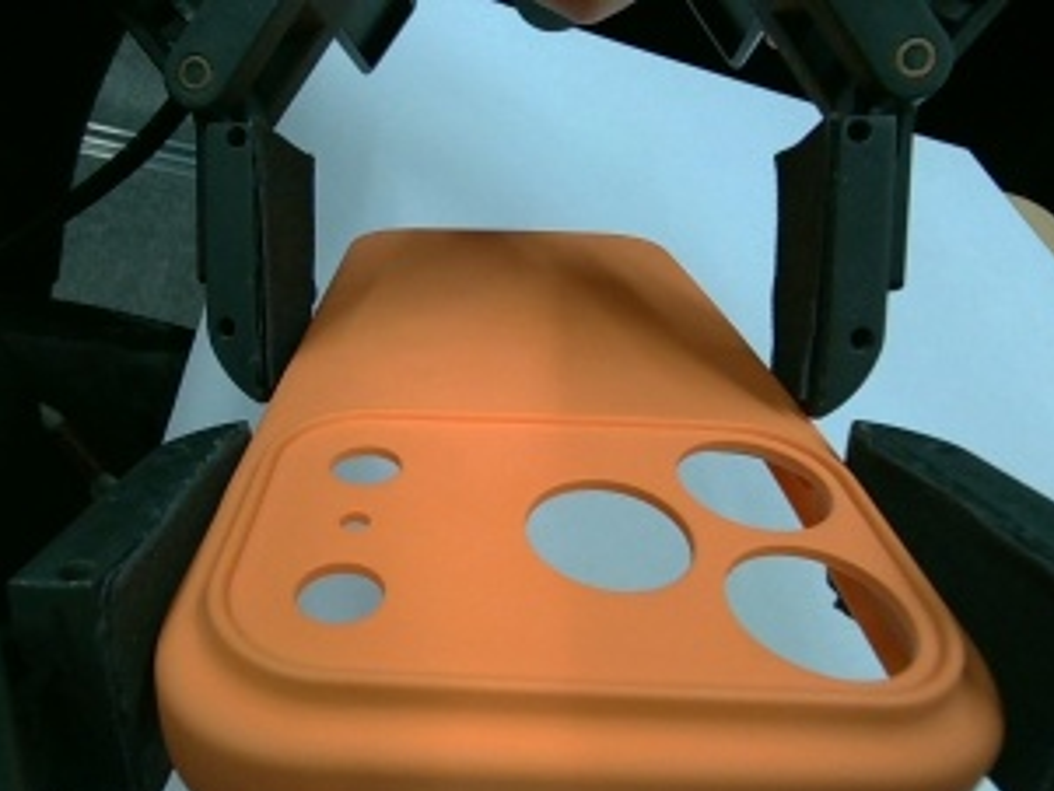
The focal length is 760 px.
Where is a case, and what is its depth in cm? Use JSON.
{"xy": [565, 579], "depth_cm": 6.6}
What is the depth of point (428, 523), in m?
0.071
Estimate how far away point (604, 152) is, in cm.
41.1
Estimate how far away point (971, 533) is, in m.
0.069
